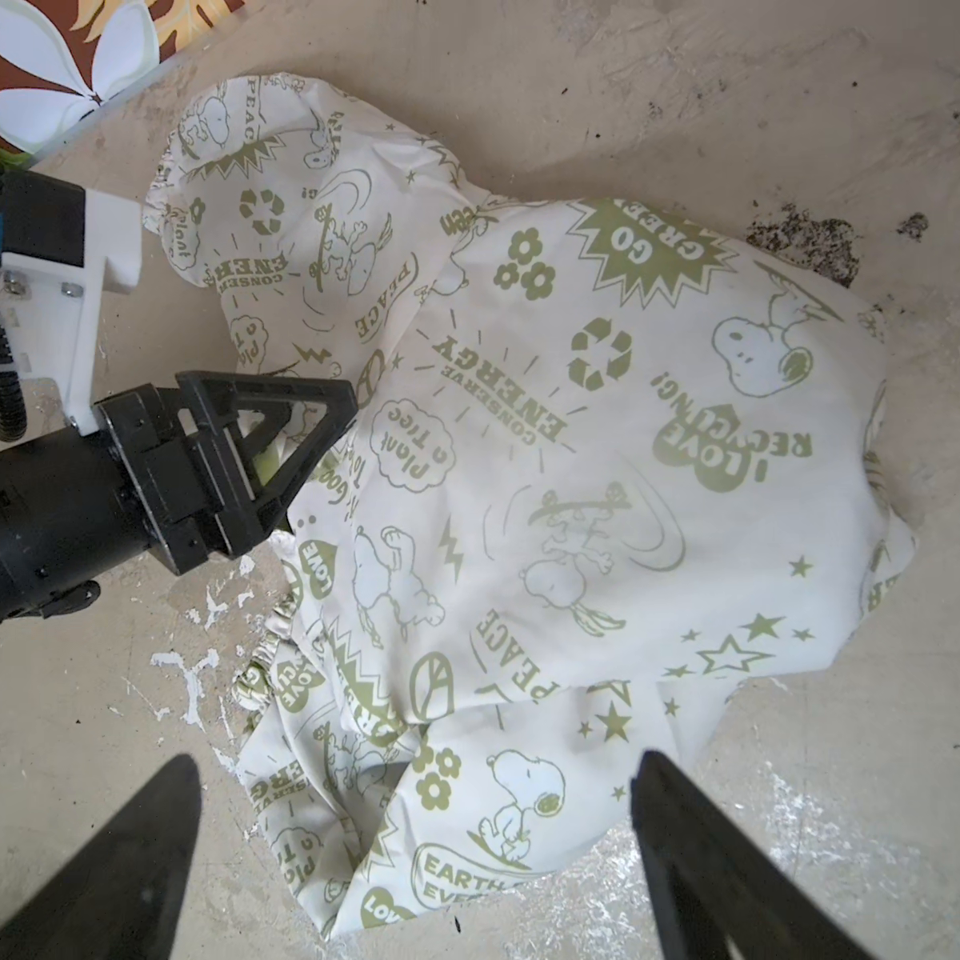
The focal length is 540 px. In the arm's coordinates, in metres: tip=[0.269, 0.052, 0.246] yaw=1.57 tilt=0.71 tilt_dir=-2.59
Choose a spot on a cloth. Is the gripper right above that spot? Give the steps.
Cloth: at (599, 528)
Where the gripper would land: (550, 655)
Offset right in the image ≈ 0.019 m
Offset up in the image ≈ 0.047 m
Image right, in the arm's axes = (cos(yaw), sin(yaw)) = (cos(1.57), sin(1.57)) = (0.001, 1.000)
Image up, in the arm's axes = (-sin(yaw), cos(yaw)) = (-1.000, 0.001)
Move = offset right × image right + offset up × image up = 0.019 × (0.001, 1.000) + 0.047 × (-1.000, 0.001) = (-0.047, 0.019) m
New position = tip + move = (0.269, 0.052) + (-0.047, 0.019) = (0.222, 0.071) m
Distance to move = √((-0.047)² + 0.019²) = 0.051 m
Lined up (within 0.02 m)? 0.051 ≥ 0.02, so no
